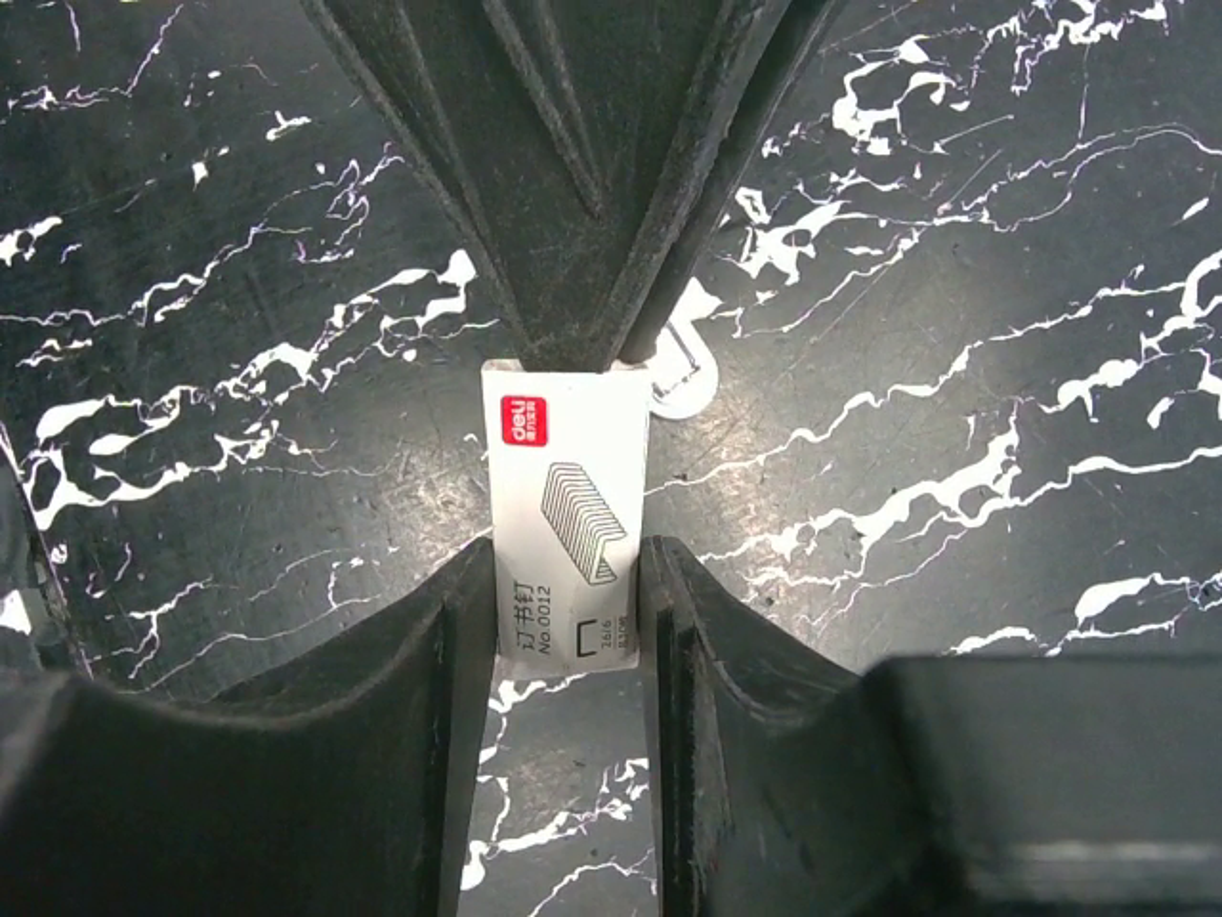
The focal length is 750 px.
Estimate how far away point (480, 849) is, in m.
0.256
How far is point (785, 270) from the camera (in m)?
0.253
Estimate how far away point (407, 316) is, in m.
0.257
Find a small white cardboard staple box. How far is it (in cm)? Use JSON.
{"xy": [566, 430], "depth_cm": 12.4}
